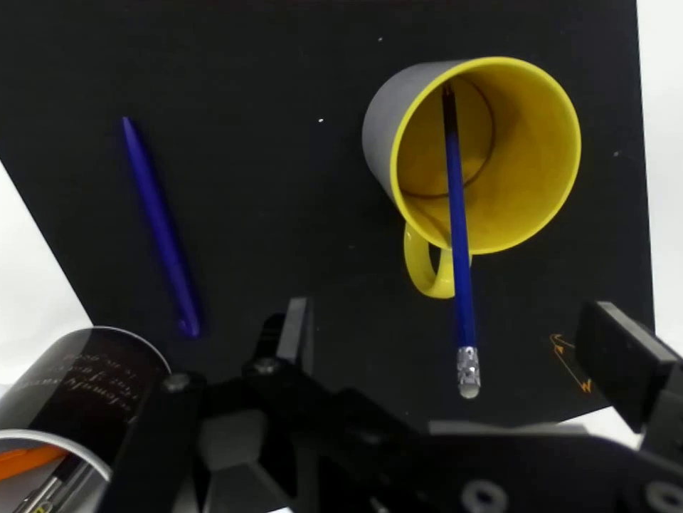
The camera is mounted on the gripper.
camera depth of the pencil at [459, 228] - 8 inches.
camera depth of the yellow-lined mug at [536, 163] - 9 inches.
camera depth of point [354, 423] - 4 inches.
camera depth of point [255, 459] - 4 inches.
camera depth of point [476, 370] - 7 inches.
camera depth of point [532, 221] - 9 inches.
